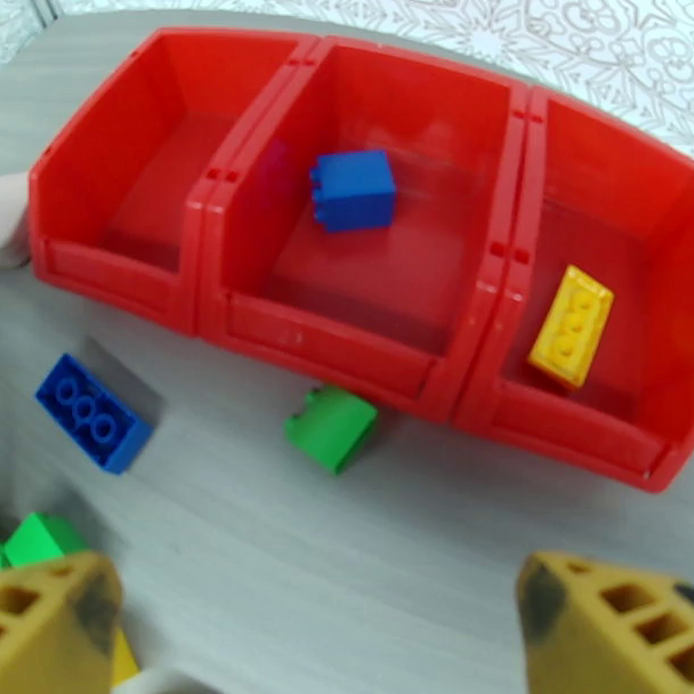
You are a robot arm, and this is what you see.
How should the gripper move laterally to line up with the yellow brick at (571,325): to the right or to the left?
right
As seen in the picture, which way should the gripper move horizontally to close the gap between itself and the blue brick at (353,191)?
right
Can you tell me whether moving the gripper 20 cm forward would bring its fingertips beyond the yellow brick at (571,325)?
yes
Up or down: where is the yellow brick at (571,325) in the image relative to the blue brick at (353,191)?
down
